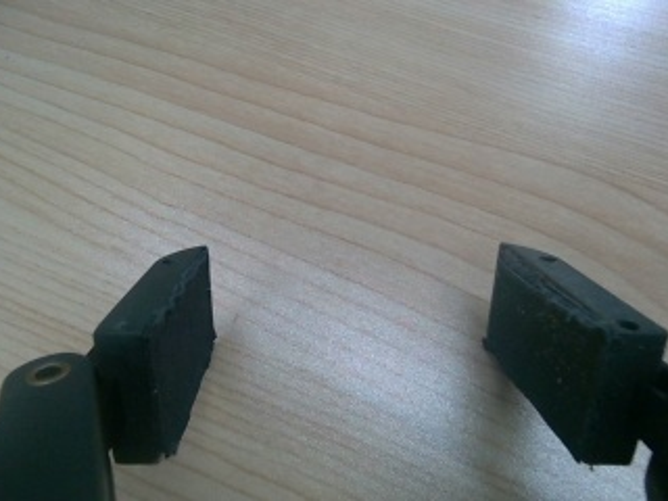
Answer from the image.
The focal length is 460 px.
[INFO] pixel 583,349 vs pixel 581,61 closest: Pixel 583,349
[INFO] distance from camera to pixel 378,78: 0.154 metres
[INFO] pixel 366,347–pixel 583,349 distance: 0.050 metres
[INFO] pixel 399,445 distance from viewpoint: 0.096 metres
